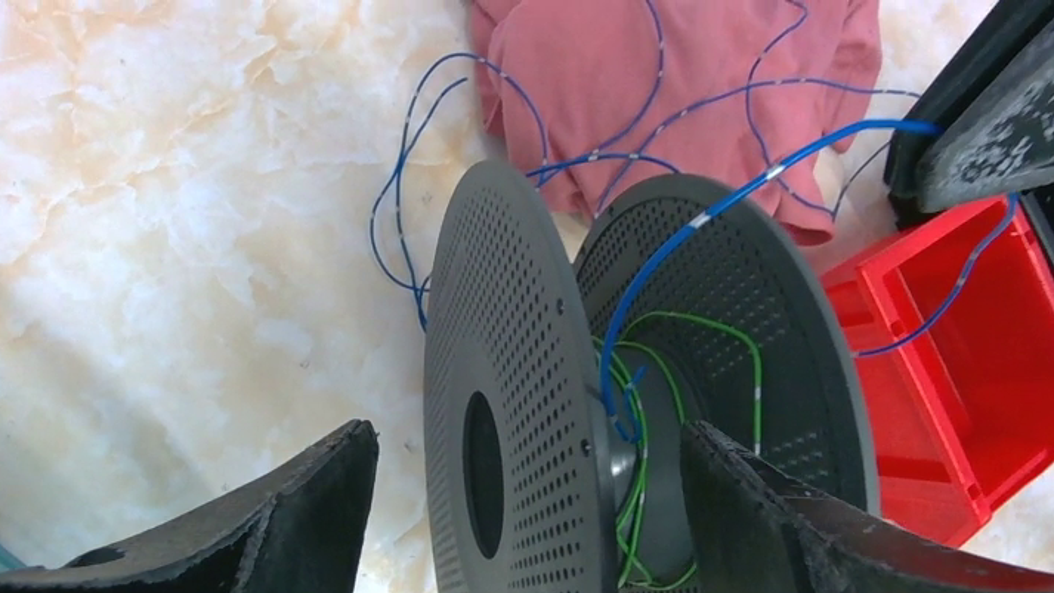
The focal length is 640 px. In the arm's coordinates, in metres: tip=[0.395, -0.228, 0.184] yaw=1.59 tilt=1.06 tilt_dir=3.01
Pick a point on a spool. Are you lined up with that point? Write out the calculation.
Spool: at (531, 462)
Spot straight below the gripper: (526, 437)
Gap right in the picture ≈ 0.002 m
Gap up in the picture ≈ -0.005 m
Picture right, in the arm's axes = (cos(yaw), sin(yaw)) = (cos(1.59), sin(1.59)) = (-0.019, 1.000)
Picture up, in the arm's axes = (-sin(yaw), cos(yaw)) = (-1.000, -0.019)
Move = gap right × picture right + gap up × picture up = 0.002 × (-0.019, 1.000) + (-0.005) × (-1.000, -0.019) = (0.005, 0.002) m
Goal = tip + move = (0.395, -0.228) + (0.005, 0.002) = (0.400, -0.226) m
Length of the move = √(0.005² + 0.002²) = 0.005 m
Lined up (within 0.02 m)? 0.005 < 0.02, so yes
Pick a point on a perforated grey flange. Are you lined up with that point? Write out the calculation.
Perforated grey flange: at (522, 518)
Spot straight below the gripper: (526, 437)
Gap right in the picture ≈ 0.003 m
Gap up in the picture ≈ -0.019 m
Picture right, in the arm's axes = (cos(yaw), sin(yaw)) = (cos(1.59), sin(1.59)) = (-0.019, 1.000)
Picture up, in the arm's axes = (-sin(yaw), cos(yaw)) = (-1.000, -0.019)
Move = gap right × picture right + gap up × picture up = 0.003 × (-0.019, 1.000) + (-0.019) × (-1.000, -0.019) = (0.019, 0.003) m
Goal = tip + move = (0.395, -0.228) + (0.019, 0.003) = (0.414, -0.225) m
Length of the move = √(0.019² + 0.003²) = 0.019 m
Lined up (within 0.02 m)? 0.019 < 0.02, so yes
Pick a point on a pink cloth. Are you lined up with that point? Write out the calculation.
Pink cloth: at (569, 45)
Spot straight below the gripper: (526, 437)
Gap right in the picture ≈ 0.049 m
Gap up in the picture ≈ 0.184 m
Picture right, in the arm's axes = (cos(yaw), sin(yaw)) = (cos(1.59), sin(1.59)) = (-0.019, 1.000)
Picture up, in the arm's axes = (-sin(yaw), cos(yaw)) = (-1.000, -0.019)
Move = gap right × picture right + gap up × picture up = 0.049 × (-0.019, 1.000) + 0.184 × (-1.000, -0.019) = (-0.185, 0.046) m
Goal = tip + move = (0.395, -0.228) + (-0.185, 0.046) = (0.210, -0.182) m
Length of the move = √((-0.185)² + 0.046²) = 0.191 m
Lined up (within 0.02 m)? 0.191 ≥ 0.02, so no
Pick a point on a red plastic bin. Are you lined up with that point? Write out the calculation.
Red plastic bin: at (988, 392)
Spot straight below the gripper: (526, 437)
Gap right in the picture ≈ 0.343 m
Gap up in the picture ≈ 0.039 m
Picture right, in the arm's axes = (cos(yaw), sin(yaw)) = (cos(1.59), sin(1.59)) = (-0.019, 1.000)
Picture up, in the arm's axes = (-sin(yaw), cos(yaw)) = (-1.000, -0.019)
Move = gap right × picture right + gap up × picture up = 0.343 × (-0.019, 1.000) + 0.039 × (-1.000, -0.019) = (-0.046, 0.342) m
Goal = tip + move = (0.395, -0.228) + (-0.046, 0.342) = (0.349, 0.114) m
Length of the move = √((-0.046)² + 0.342²) = 0.345 m
Lined up (within 0.02 m)? 0.345 ≥ 0.02, so no
